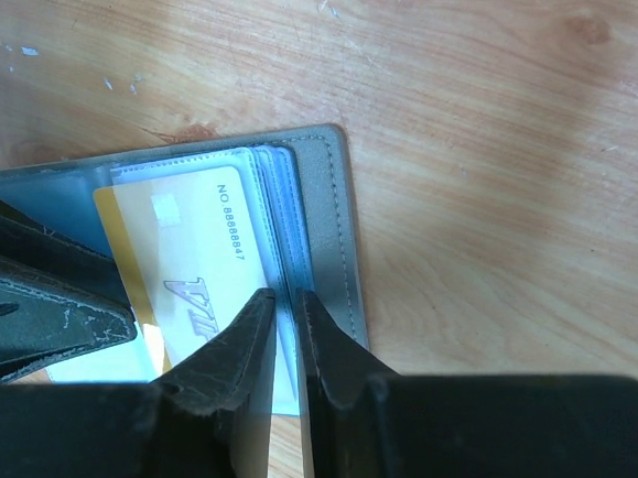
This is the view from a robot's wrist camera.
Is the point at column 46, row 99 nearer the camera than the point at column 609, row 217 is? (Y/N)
N
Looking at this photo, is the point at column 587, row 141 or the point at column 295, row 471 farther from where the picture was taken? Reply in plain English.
The point at column 295, row 471 lies farther out.
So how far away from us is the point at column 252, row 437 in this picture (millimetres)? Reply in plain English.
The depth is 84 mm.
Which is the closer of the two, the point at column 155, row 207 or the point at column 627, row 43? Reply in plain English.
The point at column 627, row 43 is closest.
